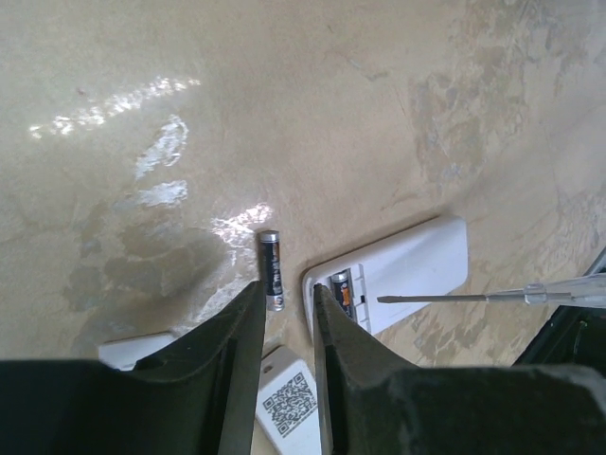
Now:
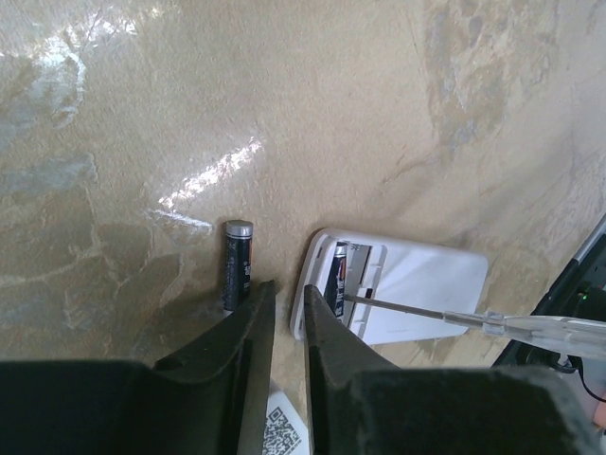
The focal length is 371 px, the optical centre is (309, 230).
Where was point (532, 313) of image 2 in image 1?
[535, 338]
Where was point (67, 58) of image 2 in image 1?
[179, 125]
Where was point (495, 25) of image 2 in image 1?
[468, 92]
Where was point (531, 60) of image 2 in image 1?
[504, 117]
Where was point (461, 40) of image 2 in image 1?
[440, 104]
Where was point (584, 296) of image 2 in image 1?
[586, 323]
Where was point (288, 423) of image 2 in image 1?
[308, 388]
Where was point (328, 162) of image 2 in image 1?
[338, 192]
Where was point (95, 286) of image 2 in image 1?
[180, 268]
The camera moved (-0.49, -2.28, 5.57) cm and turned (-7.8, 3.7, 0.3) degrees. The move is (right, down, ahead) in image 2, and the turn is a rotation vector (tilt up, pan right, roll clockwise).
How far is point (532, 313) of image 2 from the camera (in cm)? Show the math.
Same point in image 1: (535, 338)
Lens distortion: small
With the camera's turn undone = (535, 338) rotated by (7.8, -3.7, -0.3) degrees = (498, 281)
Disparity in x = 498 − 532 = -34 px
Pixels from centre = 498 − 309 = 189 px
Depth = (focal length × move right − pixels from centre × move ahead) ÷ disparity = (371 × (-0.49) − 189 × 5.57) ÷ (-34) = (-181.79 − 1052.73) ÷ (-34) = -1234.52 ÷ (-34) = 36.3 cm
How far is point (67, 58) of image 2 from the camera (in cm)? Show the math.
Same point in image 1: (179, 125)
Lens distortion: small
With the camera's turn undone = (179, 125) rotated by (7.8, -3.7, -0.3) degrees = (143, 65)
Disparity in x = 143 − 67 = 76 px
Pixels from centre = 143 − 309 = -166 px
Depth = (focal length × move right − pixels from centre × move ahead) ÷ disparity = (371 × (-0.49) − (-166) × 5.57) ÷ 76 = (-181.79 − (-924.62)) ÷ 76 = 742.83 ÷ 76 = 9.8 cm
